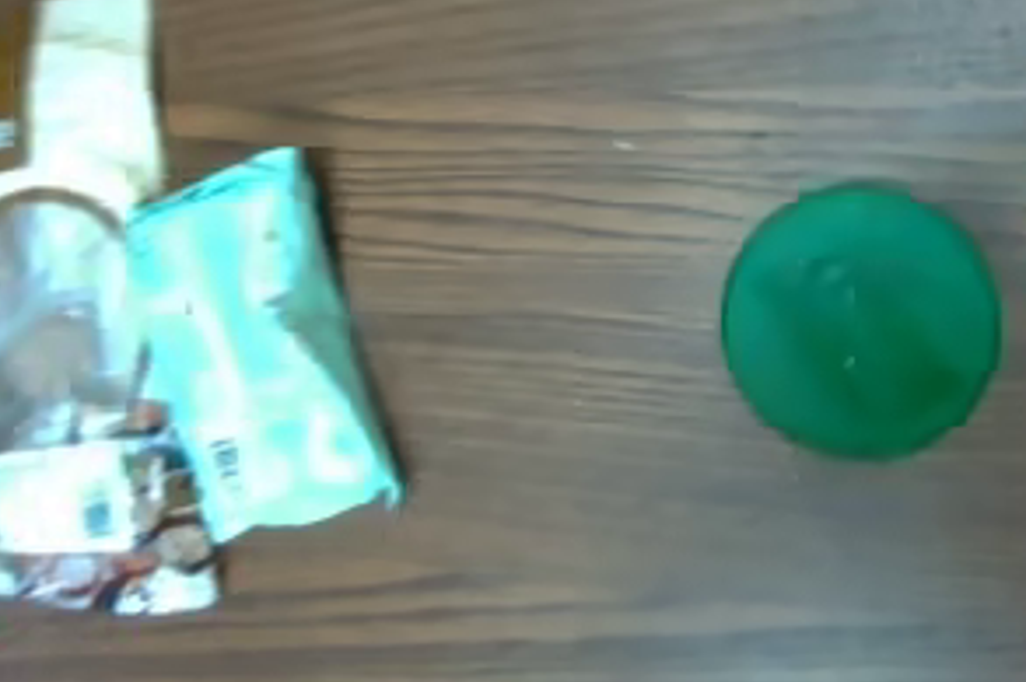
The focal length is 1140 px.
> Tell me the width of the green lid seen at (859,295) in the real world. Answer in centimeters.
6.3 centimeters
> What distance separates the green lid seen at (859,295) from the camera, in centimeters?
26.2 centimeters
